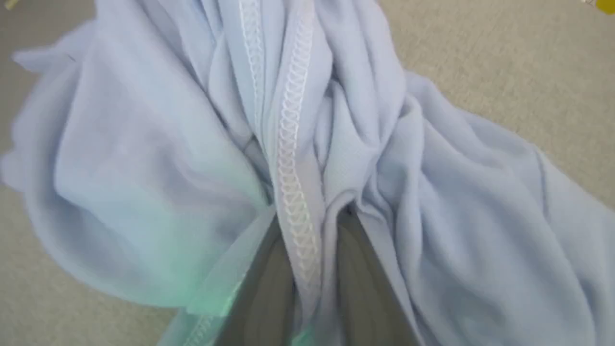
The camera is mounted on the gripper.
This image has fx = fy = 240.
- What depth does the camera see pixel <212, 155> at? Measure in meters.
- 0.10 m
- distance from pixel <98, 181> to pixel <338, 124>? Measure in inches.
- 4 in
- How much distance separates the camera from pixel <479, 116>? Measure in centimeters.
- 13 cm
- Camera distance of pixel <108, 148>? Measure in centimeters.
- 10 cm
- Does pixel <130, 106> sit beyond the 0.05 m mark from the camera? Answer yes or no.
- yes
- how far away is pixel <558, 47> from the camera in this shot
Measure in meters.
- 0.15 m
